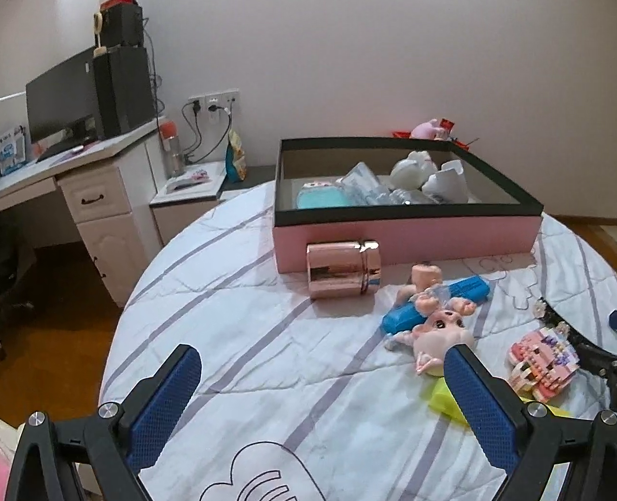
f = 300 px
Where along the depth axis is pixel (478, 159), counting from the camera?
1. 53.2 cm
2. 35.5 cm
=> 2
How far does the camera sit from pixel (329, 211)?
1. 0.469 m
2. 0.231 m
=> 2
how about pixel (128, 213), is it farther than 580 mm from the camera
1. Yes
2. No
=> 1
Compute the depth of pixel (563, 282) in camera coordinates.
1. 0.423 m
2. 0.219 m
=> 2
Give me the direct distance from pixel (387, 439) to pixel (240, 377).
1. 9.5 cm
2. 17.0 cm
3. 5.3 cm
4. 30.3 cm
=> 1
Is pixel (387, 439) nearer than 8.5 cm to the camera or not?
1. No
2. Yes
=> 1
